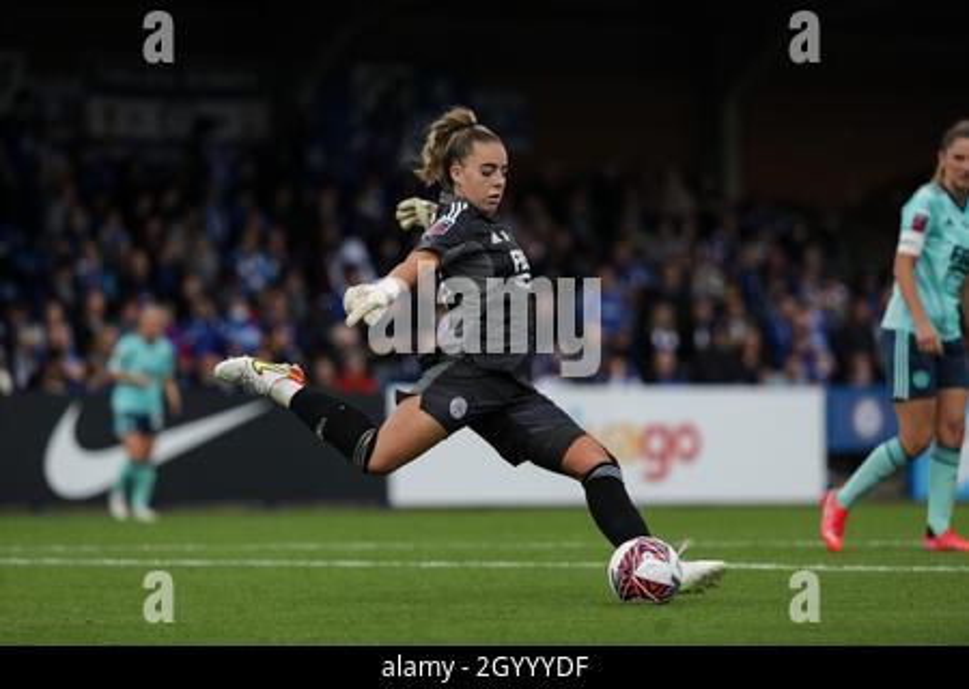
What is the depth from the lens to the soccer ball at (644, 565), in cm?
874.2
